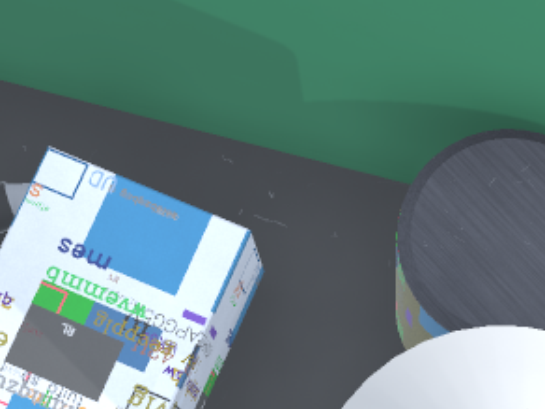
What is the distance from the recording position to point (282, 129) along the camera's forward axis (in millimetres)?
622

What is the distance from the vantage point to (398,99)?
55.0 centimetres

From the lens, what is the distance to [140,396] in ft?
1.852

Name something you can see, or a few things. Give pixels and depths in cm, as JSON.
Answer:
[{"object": "can", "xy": [504, 239], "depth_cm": 51.4}]

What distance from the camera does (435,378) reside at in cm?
37.5
